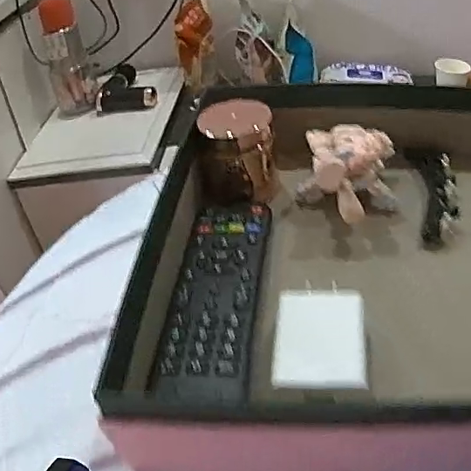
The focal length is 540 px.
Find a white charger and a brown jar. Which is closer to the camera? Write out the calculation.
White charger: pixel (321, 340), depth ≈ 22.7 cm
Brown jar: pixel (236, 152), depth ≈ 29.4 cm
Compare the depths: 22.7 < 29.4
Closer to the camera: white charger
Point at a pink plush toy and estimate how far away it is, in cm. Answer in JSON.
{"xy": [346, 171], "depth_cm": 27.6}
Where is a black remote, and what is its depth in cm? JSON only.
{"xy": [215, 310], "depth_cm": 24.9}
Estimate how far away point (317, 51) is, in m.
1.080
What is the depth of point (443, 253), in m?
0.292
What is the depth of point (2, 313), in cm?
27.8
